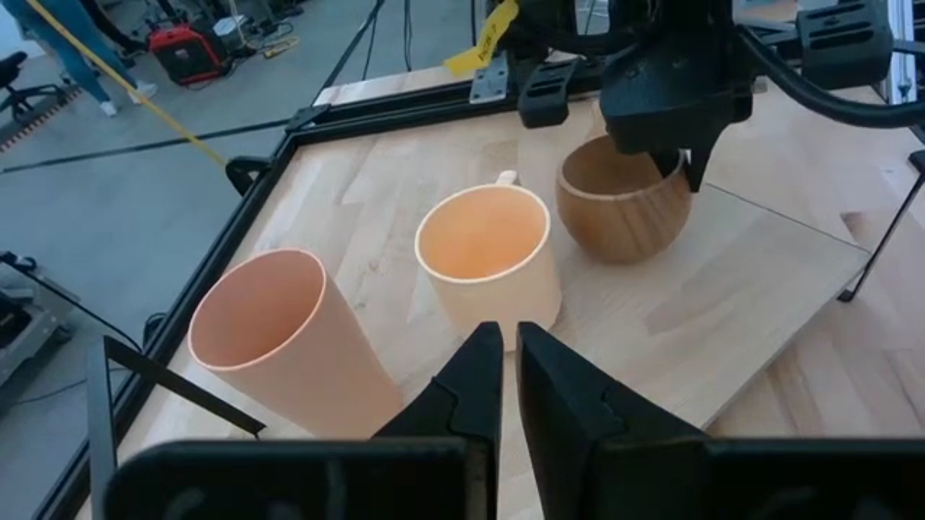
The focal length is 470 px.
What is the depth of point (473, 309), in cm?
28.3
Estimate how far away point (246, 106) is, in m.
3.177
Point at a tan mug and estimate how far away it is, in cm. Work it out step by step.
Position in the image: (622, 202)
Endpoints: (557, 184), (685, 223)
Size in pixels = √((685 - 557)² + (223 - 184)²) = 134 px
Actual size ≈ 9.2 cm
Depth = focal length · actual size / size in pixels = 470 · 9.2 / 134 = 32.3 cm
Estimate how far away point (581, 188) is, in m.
0.356
